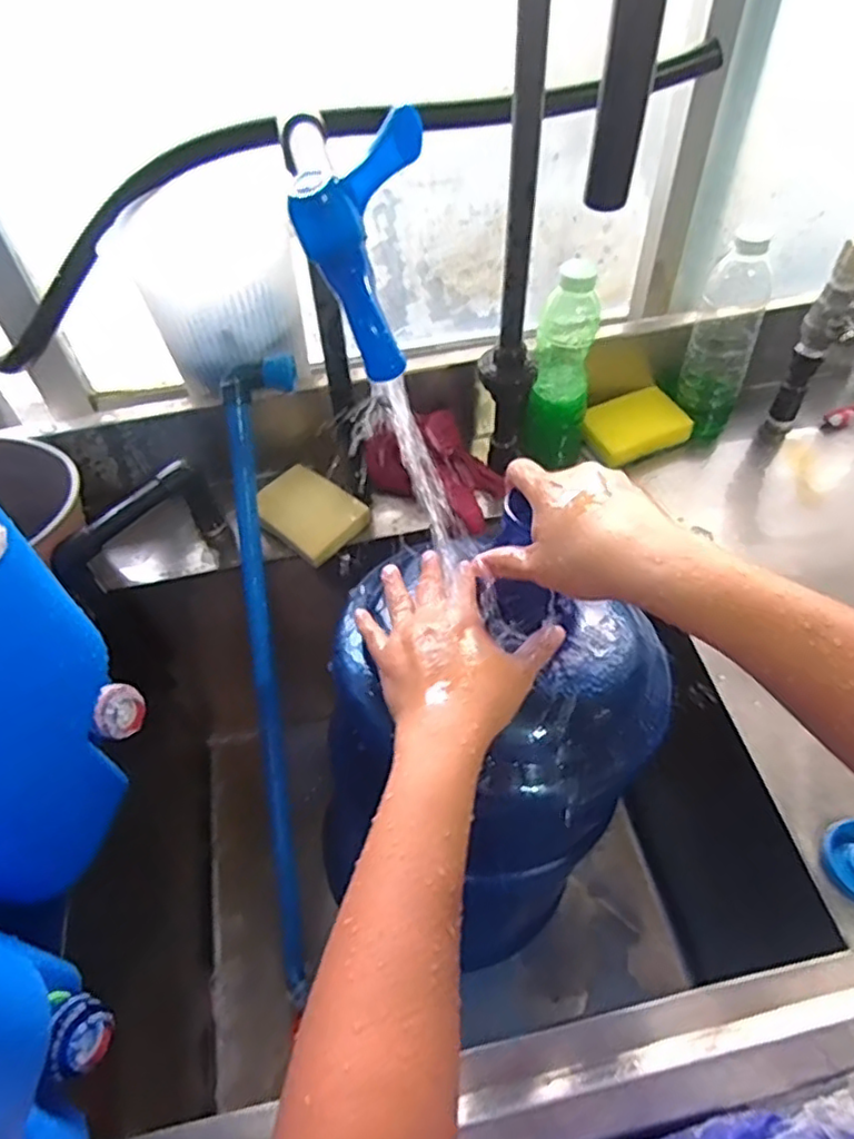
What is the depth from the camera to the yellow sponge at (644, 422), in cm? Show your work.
Edges: (586, 445), (682, 409)
Real size across the line of sight ~ 10.8 cm
Size in pixels = sqrt((682 - 586)**2 + (445 - 409)**2) = 103 px
Focal length ~ 700 px
Distance = focal length * real size / size in pixels = 700 * 10.8 / 103 = 73.4 cm
